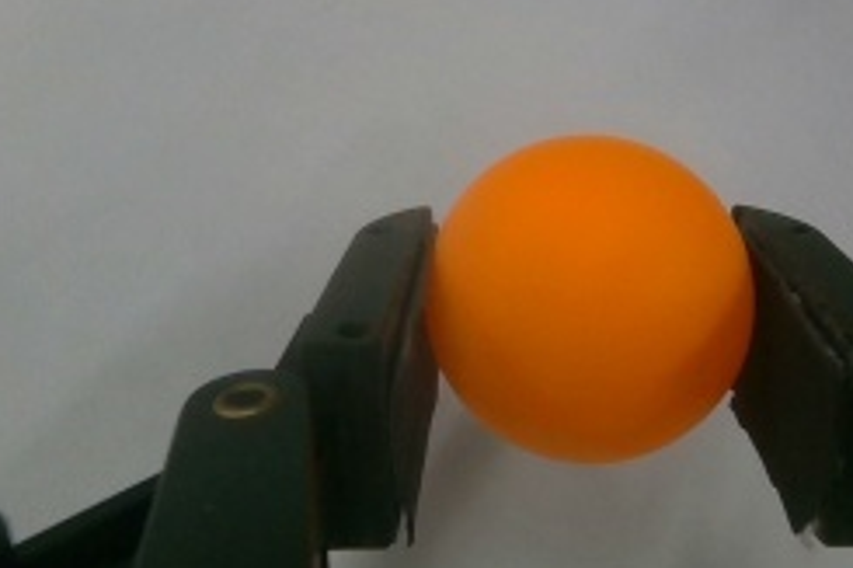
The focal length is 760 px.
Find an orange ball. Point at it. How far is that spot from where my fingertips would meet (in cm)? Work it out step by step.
Where the fingertips would meet: pixel (573, 273), depth: about 11.4 cm
Orange ball: pixel (593, 280), depth: about 6.9 cm
Forward = object depth - fingertip depth = 6.9 - 11.4 = -4.5 cm
Right of the fingertips: about -0.2 cm
Down from the fingertips: about -0.2 cm
Distance = sqrt(forward^2 + right^2 + down^2) = sqrt((-4.5)^2 + (-0.2)^2 + (-0.2)^2) = 4.5 cm
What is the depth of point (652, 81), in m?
0.184
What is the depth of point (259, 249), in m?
0.144
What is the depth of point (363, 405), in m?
0.071
